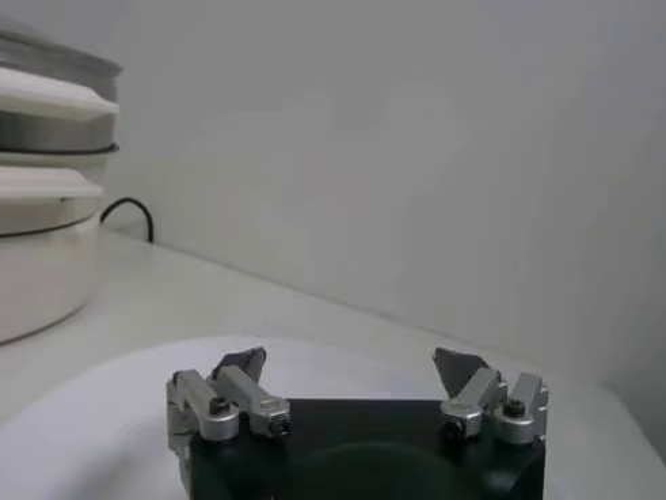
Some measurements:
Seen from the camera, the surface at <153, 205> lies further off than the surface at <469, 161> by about 14.1 cm.
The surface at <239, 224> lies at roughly 59.8 cm from the camera.
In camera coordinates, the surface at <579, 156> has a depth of 46.1 cm.
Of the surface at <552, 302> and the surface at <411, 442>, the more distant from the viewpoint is the surface at <552, 302>.
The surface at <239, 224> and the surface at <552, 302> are 39.6 cm apart.
